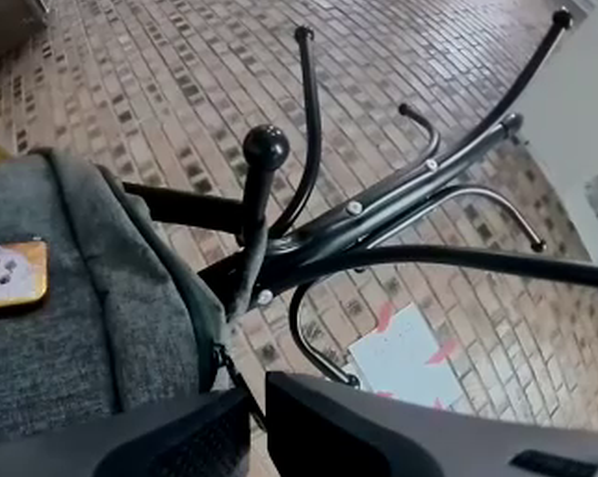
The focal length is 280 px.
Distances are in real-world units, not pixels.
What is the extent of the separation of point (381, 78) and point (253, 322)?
0.862 metres

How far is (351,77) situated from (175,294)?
3.187ft

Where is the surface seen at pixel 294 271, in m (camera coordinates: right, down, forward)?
(-0.003, 0.024, 0.199)

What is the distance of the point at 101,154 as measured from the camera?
0.700 metres

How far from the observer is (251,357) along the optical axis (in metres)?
0.593

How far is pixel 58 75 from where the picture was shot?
78.5cm

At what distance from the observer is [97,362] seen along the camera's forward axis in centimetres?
7.4

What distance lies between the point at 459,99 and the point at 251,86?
71.7 cm

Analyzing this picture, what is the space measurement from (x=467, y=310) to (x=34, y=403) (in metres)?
0.816

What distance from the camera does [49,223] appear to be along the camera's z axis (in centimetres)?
10.6

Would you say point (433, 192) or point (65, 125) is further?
point (65, 125)

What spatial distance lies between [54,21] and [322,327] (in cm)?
186.9

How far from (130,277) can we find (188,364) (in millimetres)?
41

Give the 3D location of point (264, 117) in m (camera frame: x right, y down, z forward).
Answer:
(-0.094, -0.355, 0.781)

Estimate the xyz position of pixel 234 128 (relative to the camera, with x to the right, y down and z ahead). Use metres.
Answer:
(-0.178, -0.318, 0.762)

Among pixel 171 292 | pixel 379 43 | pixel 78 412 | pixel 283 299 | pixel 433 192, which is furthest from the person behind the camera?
pixel 379 43

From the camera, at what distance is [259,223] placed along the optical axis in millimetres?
141

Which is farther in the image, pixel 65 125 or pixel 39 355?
pixel 65 125

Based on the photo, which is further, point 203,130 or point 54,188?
point 203,130

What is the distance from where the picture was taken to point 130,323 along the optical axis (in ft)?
0.279

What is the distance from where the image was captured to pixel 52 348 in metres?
0.071

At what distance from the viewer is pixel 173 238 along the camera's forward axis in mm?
648

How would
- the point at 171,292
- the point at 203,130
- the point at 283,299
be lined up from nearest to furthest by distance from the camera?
the point at 171,292
the point at 283,299
the point at 203,130
